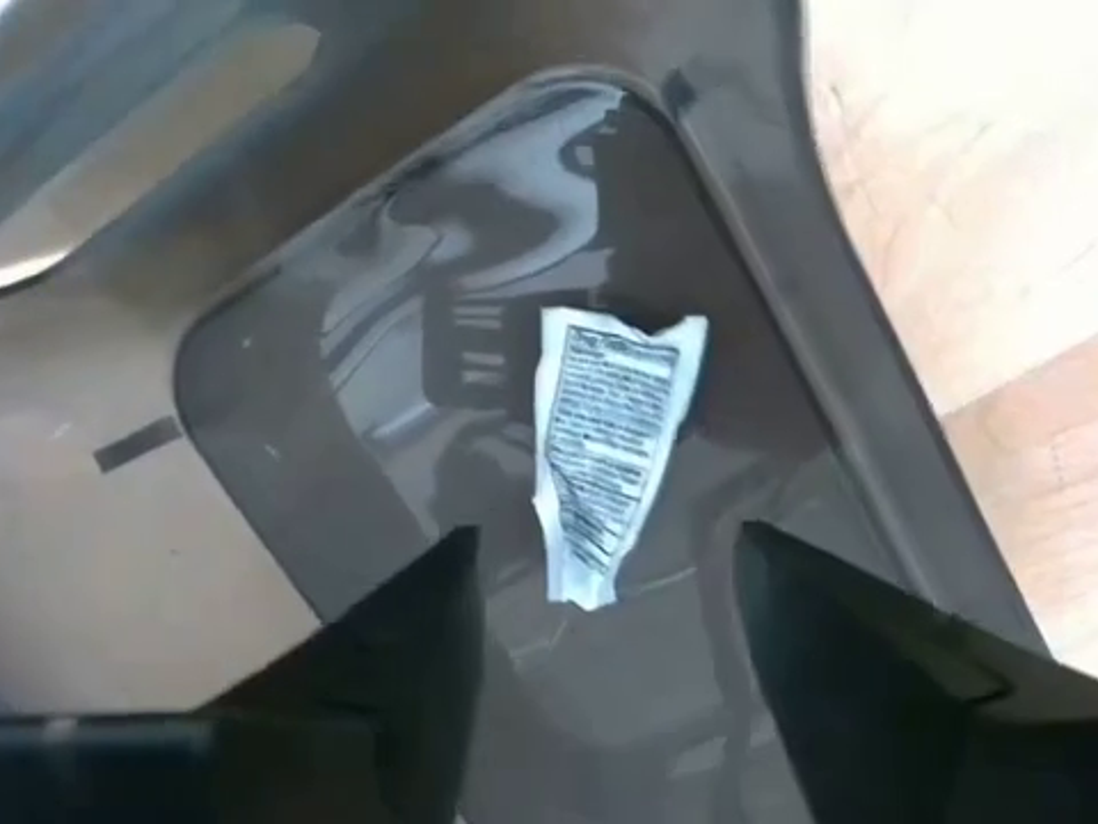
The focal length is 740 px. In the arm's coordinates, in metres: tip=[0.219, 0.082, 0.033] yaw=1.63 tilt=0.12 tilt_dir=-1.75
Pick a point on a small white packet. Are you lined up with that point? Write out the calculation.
Small white packet: pixel (614, 374)
Going straight down, the gripper lands at: (612, 460)
Offset right in the image ~ 0.000 m
Offset up in the image ~ 0.016 m
Image right, in the arm's axes = (cos(yaw), sin(yaw)) = (cos(1.63), sin(1.63)) = (-0.059, 0.998)
Image up, in the arm's axes = (-sin(yaw), cos(yaw)) = (-0.998, -0.059)
Move = offset right * image right + offset up * image up = 0.000 * (-0.059, 0.998) + 0.016 * (-0.998, -0.059) = (-0.016, -0.001) m
Target = tip + move = (0.219, 0.082) + (-0.016, -0.001) = (0.203, 0.081) m
Length of the move = sqrt((-0.016)**2 + (-0.001)**2) = 0.016 m
Lined up (within 0.02 m)? 0.016 < 0.02, so yes
